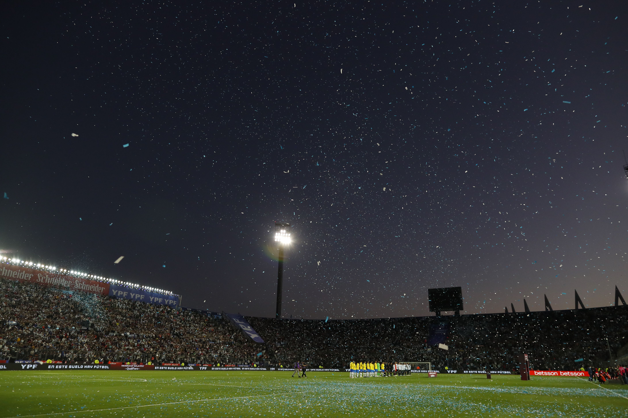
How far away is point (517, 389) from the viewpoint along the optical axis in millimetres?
19391

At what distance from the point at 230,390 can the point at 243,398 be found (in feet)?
14.0

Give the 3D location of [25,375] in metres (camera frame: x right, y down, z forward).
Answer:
(-19.81, 11.42, 24.94)

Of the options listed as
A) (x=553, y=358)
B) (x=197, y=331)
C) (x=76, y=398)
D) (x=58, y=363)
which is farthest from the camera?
(x=197, y=331)

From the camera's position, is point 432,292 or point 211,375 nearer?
point 211,375

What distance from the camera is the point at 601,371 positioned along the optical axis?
1041 inches

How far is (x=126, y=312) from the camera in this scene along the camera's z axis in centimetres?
5281

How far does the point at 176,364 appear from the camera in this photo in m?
44.0

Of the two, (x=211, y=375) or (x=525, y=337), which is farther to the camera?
(x=525, y=337)

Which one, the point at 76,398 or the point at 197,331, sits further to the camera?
the point at 197,331

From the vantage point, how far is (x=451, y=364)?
52781mm

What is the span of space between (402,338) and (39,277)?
56.0 meters

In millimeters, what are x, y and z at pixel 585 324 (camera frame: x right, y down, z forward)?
(39023, 16535, 52094)

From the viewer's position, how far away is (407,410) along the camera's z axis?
10664mm

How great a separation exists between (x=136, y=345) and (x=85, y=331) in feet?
20.0

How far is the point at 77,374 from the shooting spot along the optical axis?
1099 inches

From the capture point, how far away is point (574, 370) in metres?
44.2

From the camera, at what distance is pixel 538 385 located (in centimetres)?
2361

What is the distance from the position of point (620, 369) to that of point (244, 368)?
4184cm

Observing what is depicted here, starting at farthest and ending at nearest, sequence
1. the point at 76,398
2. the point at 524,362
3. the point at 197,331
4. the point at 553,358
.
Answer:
the point at 197,331, the point at 553,358, the point at 524,362, the point at 76,398

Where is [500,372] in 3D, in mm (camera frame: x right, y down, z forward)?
(24672, 21698, 48125)

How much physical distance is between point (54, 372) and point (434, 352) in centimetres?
4895

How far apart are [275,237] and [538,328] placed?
47.4 meters
